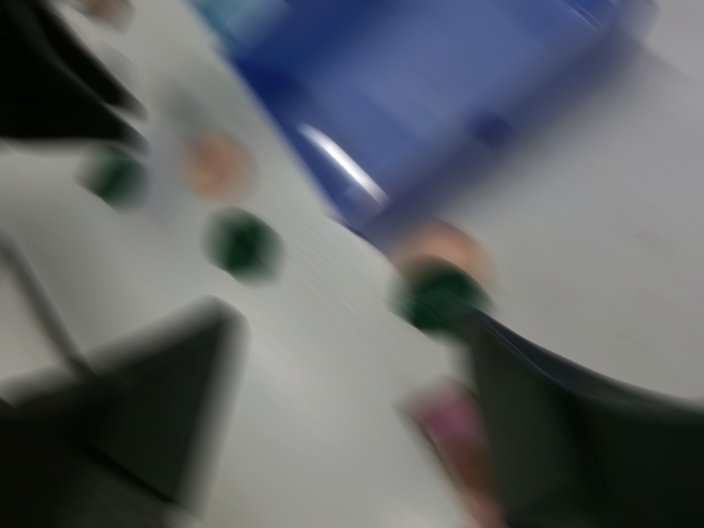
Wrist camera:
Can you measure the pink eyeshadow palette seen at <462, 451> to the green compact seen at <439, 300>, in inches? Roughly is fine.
Approximately 4 in
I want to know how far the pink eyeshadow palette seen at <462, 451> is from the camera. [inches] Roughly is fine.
Approximately 11 in
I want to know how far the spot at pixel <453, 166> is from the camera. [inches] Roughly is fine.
Approximately 12 in
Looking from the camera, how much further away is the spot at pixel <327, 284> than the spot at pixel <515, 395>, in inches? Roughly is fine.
Approximately 10 in
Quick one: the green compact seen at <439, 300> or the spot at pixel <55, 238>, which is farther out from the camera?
The spot at pixel <55, 238>
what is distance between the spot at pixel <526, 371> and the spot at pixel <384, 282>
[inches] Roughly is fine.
Approximately 9 in
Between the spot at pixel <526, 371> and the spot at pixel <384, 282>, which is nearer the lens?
The spot at pixel <526, 371>
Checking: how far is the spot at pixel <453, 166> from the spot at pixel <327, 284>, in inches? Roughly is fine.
Approximately 5 in
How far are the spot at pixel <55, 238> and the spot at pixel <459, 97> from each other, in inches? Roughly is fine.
Approximately 16 in
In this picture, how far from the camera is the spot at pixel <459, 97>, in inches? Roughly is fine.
Approximately 13 in
